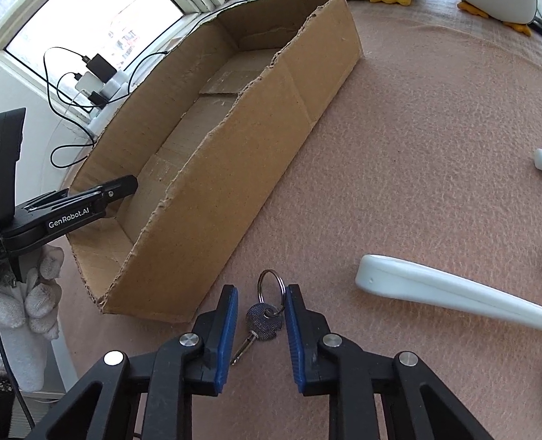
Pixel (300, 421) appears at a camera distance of 3.8 inches.
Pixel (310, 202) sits 5.7 inches from the camera.
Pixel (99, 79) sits 14.5 inches from the camera.
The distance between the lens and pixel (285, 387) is 4.3 inches.
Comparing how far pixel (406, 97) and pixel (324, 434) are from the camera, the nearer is pixel (324, 434).
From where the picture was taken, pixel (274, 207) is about 6.0 inches away.
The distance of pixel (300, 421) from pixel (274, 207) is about 4.8 inches.
